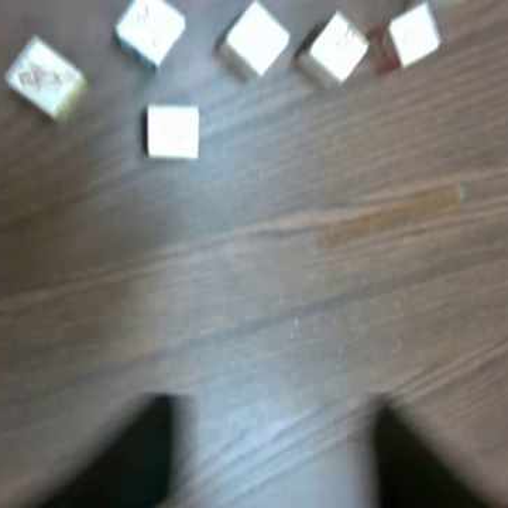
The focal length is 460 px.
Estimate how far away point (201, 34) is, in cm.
29.8
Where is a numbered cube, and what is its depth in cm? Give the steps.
Location: (333, 54)
Opposite edges: (314, 76), (356, 29)
Size in pixels = sqrt((356 - 314)^2 + (76 - 29)^2) = 63 px
Physical size: about 3.9 cm
Depth = focal length * physical size / size in pixels = 460 * 3.9 / 63 = 28.5 cm
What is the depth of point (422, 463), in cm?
6.8
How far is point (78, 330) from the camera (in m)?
0.32
